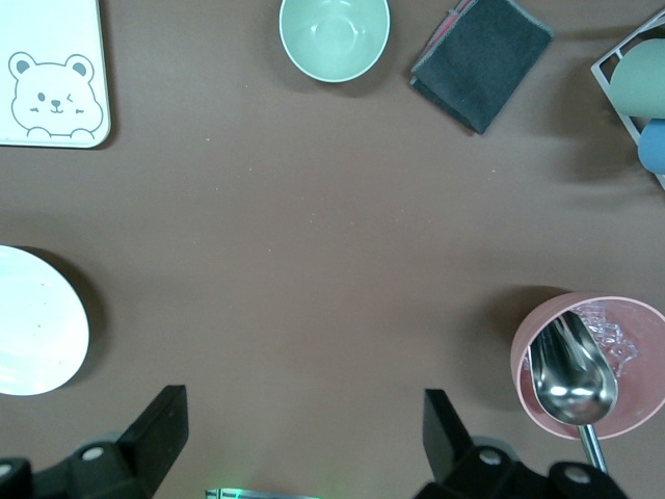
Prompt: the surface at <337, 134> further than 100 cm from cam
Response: nope

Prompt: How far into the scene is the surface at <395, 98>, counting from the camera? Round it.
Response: 51 cm

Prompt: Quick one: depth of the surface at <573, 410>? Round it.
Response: 52 cm

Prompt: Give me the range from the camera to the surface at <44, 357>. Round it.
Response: 59 cm

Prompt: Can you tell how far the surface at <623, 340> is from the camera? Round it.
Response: 55 cm

